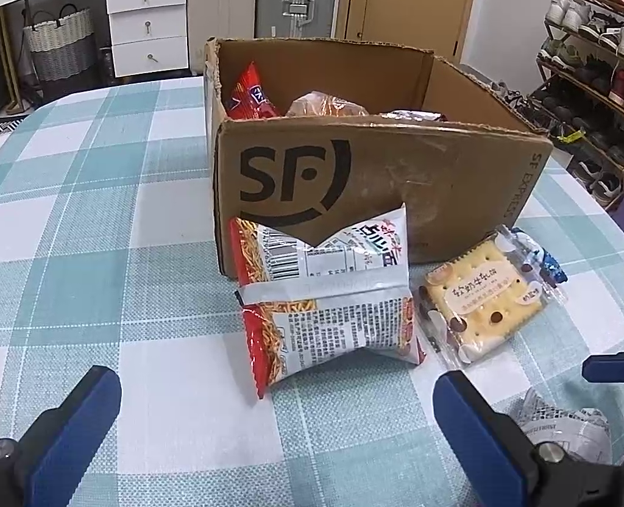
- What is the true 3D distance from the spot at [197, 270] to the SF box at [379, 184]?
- About 14.8 cm
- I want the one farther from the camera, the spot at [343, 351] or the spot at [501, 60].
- The spot at [501, 60]
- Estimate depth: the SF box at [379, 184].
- About 23.1 cm
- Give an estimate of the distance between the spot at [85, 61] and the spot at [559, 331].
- About 233.0 cm
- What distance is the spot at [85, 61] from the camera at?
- About 164.3 cm
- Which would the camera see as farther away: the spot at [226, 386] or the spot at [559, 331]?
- The spot at [559, 331]
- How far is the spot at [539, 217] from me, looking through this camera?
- About 39.3 cm
